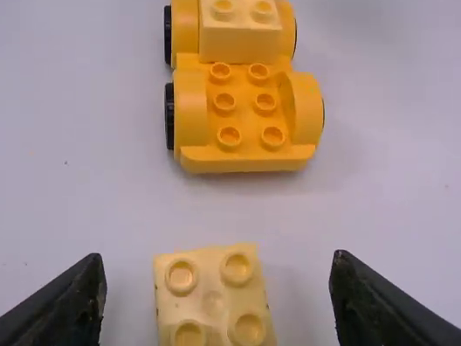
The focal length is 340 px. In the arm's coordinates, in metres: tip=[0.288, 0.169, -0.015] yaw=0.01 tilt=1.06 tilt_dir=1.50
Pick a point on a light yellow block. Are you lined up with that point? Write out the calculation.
Light yellow block: pixel (210, 294)
Where the gripper would land if lowered straight down: (217, 275)
Offset right in the picture ≈ -0.002 m
Offset up in the picture ≈ -0.005 m
Picture right, in the arm's axes = (cos(yaw), sin(yaw)) = (cos(0.01), sin(0.01)) = (1.000, 0.010)
Picture up, in the arm's axes = (-sin(yaw), cos(yaw)) = (-0.010, 1.000)
Move = offset right * picture right + offset up * picture up = -0.002 * (1.000, 0.010) + (-0.005) * (-0.010, 1.000) = (-0.002, -0.005) m
New position = tip + move = (0.288, 0.169) + (-0.002, -0.005) = (0.286, 0.164) m
Length of the move = sqrt((-0.002)^2 + (-0.005)^2) = 0.005 m
Lined up (within 0.02 m)? 0.005 < 0.02, so yes
